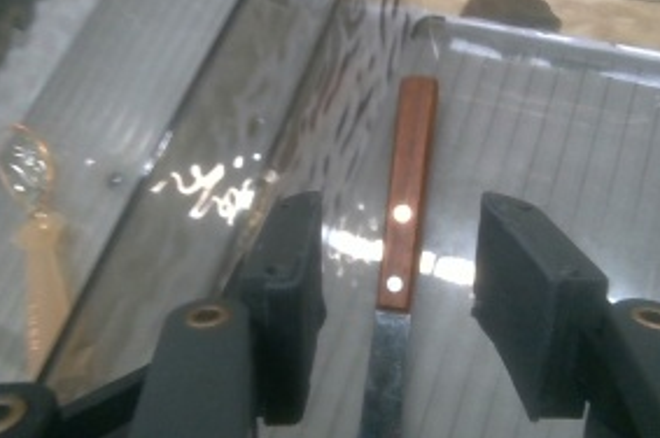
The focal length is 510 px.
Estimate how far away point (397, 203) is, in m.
0.199
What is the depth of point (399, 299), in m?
0.193
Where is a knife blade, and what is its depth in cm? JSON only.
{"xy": [381, 434], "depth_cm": 18.1}
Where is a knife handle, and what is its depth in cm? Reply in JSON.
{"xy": [418, 87], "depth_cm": 21.5}
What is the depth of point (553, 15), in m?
0.214
